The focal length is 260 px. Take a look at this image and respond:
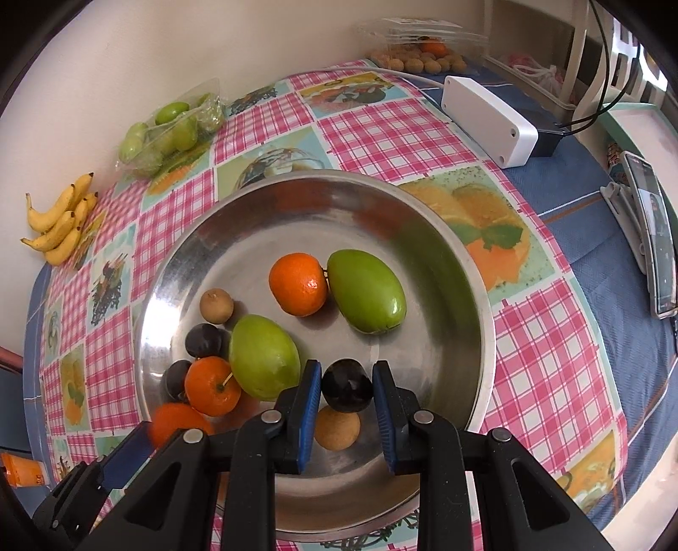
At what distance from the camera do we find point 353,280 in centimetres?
13.6

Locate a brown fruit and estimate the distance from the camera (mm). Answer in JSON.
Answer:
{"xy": [337, 428], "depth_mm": 122}

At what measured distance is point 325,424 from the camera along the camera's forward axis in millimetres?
123

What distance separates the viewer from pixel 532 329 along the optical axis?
13.7 centimetres

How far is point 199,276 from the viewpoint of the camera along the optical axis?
0.185m

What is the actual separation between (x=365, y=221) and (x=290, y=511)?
19.0 cm

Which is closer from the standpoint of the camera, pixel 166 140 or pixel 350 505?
pixel 350 505

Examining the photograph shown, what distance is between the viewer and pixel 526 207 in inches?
6.53

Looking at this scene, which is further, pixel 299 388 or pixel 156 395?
pixel 156 395

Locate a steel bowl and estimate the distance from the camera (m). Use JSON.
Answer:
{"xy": [445, 254], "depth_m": 0.136}

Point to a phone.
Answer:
[653,263]

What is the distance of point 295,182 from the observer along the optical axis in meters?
0.170

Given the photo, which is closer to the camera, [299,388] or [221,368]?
[299,388]

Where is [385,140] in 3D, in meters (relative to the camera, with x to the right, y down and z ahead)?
(0.040, -0.148, 0.211)

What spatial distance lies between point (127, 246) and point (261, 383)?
0.271 m

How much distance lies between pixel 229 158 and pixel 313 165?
10.9cm

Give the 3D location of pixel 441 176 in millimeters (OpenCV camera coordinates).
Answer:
(80, -100, 187)

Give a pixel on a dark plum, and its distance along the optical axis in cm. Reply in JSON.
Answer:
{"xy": [348, 385], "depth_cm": 11.2}

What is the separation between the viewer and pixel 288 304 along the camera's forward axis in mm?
144

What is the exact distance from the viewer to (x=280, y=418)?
0.077 meters

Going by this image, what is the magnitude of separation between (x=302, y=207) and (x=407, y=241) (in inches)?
3.16
